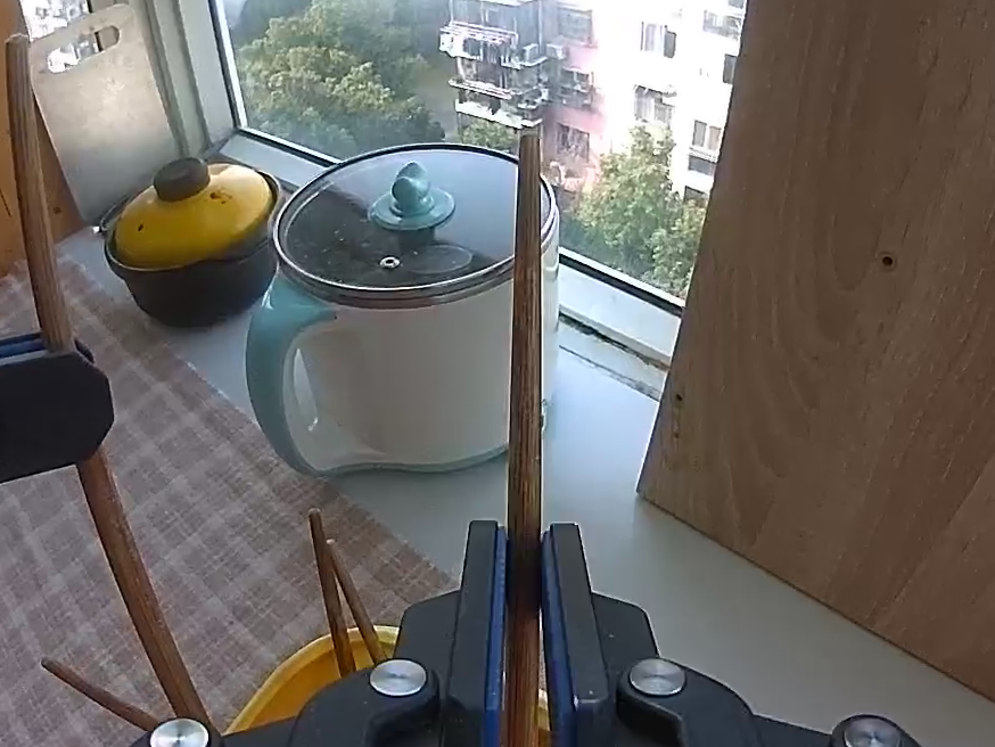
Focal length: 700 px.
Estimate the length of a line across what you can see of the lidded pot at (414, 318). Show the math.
True size ≈ 20.7 cm
Edges: (374, 465), (384, 150)
Size in pixels = √((384 − 374)² + (465 − 150)²) = 315 px
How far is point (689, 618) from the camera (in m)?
0.370
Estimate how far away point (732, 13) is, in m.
0.366
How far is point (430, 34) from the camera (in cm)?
53.4
